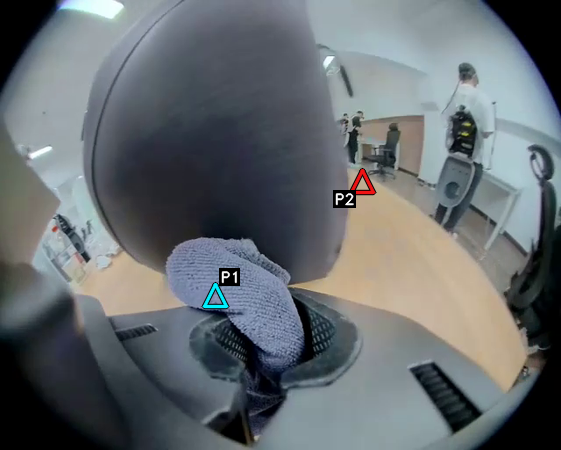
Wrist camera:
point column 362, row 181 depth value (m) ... 0.379
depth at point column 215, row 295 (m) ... 0.059
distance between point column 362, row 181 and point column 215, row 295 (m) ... 0.476
